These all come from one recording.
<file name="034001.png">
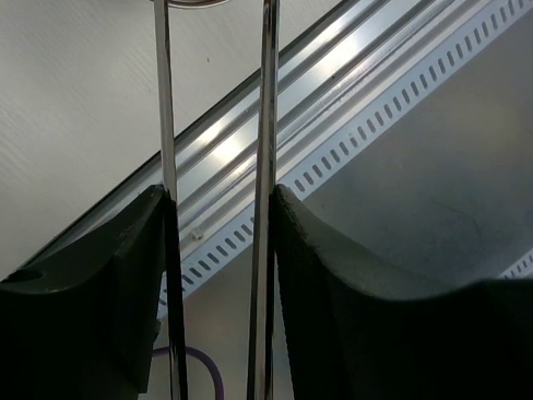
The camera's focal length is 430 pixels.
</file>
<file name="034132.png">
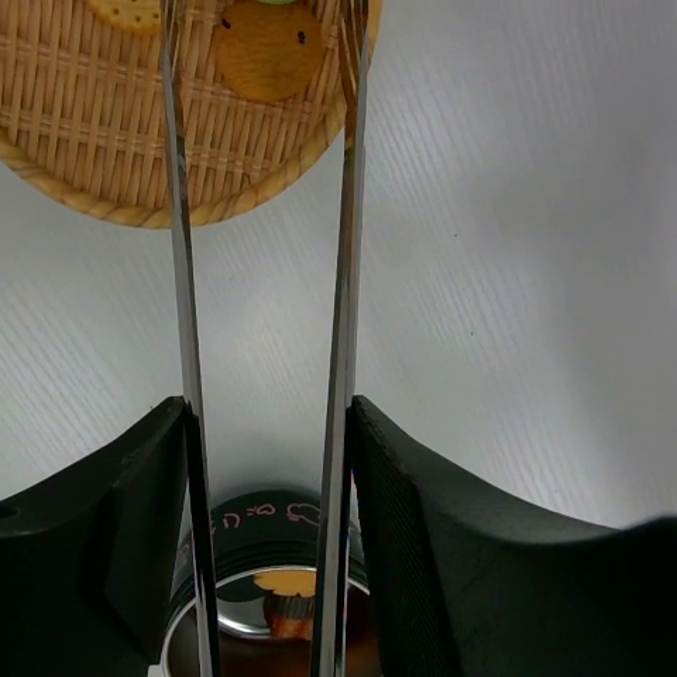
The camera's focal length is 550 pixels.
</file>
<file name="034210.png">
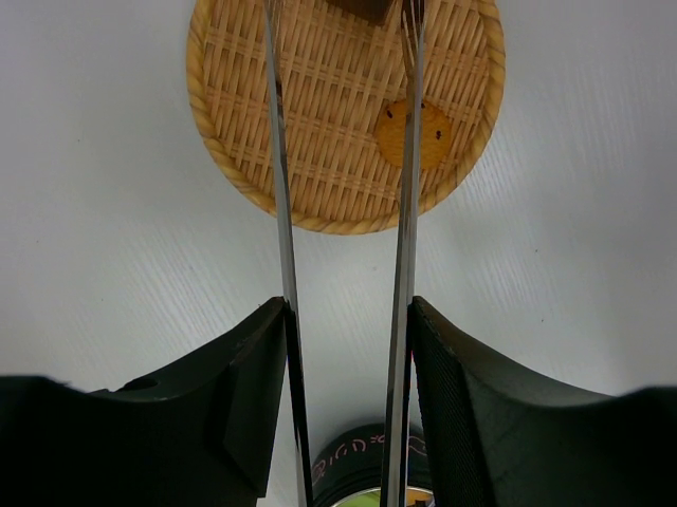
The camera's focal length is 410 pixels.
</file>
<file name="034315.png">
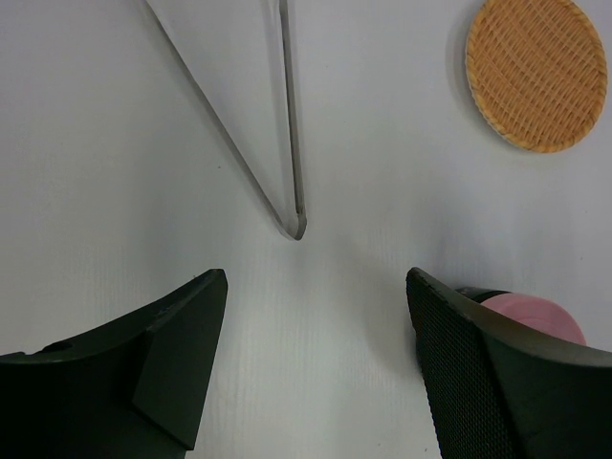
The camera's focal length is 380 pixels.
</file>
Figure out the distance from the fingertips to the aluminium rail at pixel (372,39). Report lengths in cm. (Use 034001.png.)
Approximately 27.9 centimetres.
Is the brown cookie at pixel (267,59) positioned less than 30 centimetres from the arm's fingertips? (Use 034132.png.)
Yes.
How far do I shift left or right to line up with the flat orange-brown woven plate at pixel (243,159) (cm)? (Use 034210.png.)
6.1 centimetres to the left.
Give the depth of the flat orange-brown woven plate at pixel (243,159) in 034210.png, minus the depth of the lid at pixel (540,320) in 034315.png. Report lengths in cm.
-6.5 centimetres.
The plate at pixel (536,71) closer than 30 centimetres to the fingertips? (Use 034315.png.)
No.
